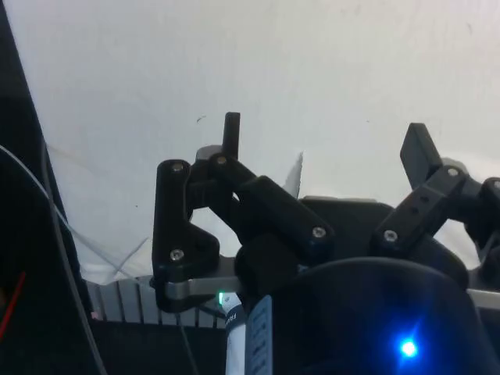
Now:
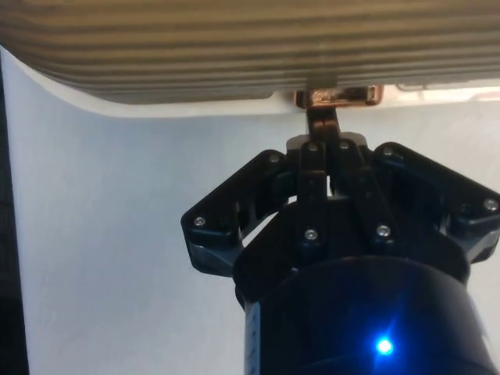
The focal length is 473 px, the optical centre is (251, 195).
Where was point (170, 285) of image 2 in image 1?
[136, 25]
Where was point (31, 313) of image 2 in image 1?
[26, 59]
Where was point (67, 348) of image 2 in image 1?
[62, 89]
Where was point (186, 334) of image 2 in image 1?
[157, 72]
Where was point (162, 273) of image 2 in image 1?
[127, 14]
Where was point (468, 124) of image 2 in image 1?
out of view
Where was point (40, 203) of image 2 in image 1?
out of view
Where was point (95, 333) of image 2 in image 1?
[82, 74]
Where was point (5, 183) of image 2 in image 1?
out of view
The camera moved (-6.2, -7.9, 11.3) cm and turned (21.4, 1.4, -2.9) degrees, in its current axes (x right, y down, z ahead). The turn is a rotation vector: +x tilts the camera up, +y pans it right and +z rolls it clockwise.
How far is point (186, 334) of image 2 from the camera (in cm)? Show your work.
Same point in image 1: (157, 72)
Lens distortion: small
Corrected for the turn = (157, 72) rotated by (-21.4, -1.4, 2.9) degrees = (149, 247)
Shift in y = 247 − 334 = -87 px
Pixels from centre = 247 − 195 = 52 px
Depth = (focal length × move down − pixels from centre × move ahead) ÷ shift = (473 × (-7.9) − 52 × 11.3) ÷ (-87) = (-3736.7 − 587.6) ÷ (-87) = -4324.3 ÷ (-87) = 49.7 cm
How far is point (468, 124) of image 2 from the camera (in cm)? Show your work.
Same point in image 1: out of view, so can't triangulate
Estimated depth ≈ 39.8 cm
